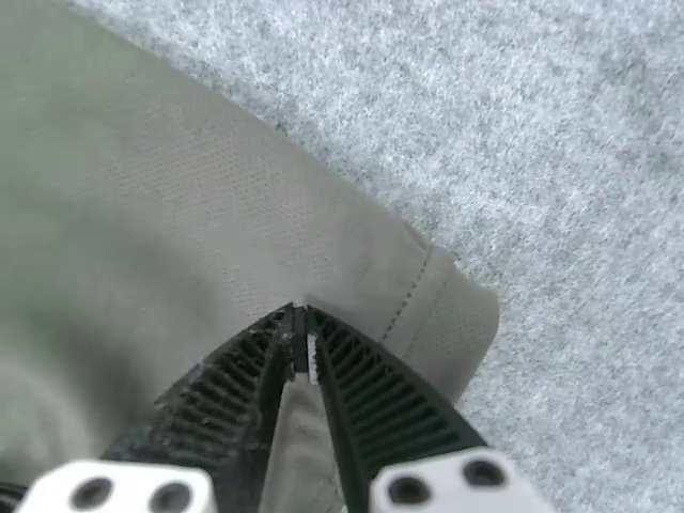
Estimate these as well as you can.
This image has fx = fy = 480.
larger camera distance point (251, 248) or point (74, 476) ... point (251, 248)
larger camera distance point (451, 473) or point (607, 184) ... point (607, 184)
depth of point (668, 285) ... 16 cm
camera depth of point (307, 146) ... 14 cm
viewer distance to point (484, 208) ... 15 cm
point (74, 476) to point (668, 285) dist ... 17 cm
